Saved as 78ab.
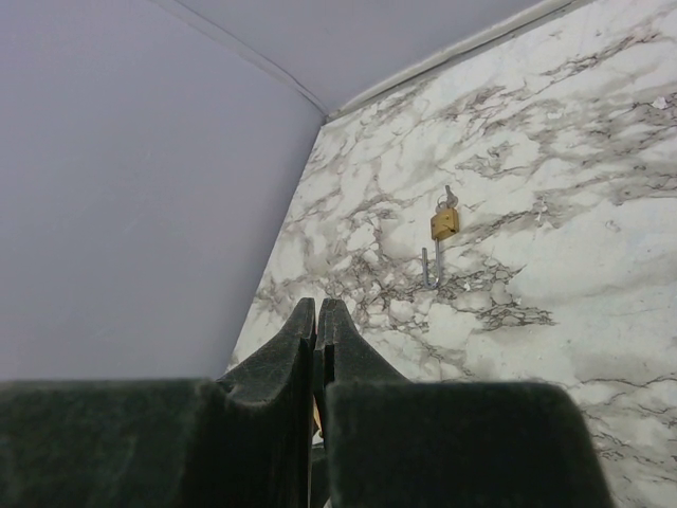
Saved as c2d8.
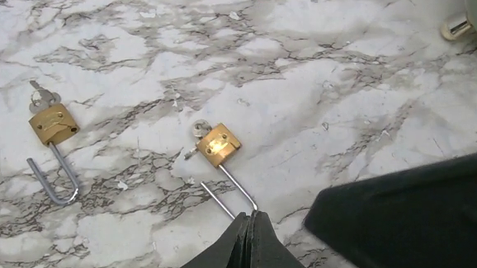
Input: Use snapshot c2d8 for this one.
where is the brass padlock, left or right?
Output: left
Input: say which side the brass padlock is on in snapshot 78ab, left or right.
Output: right
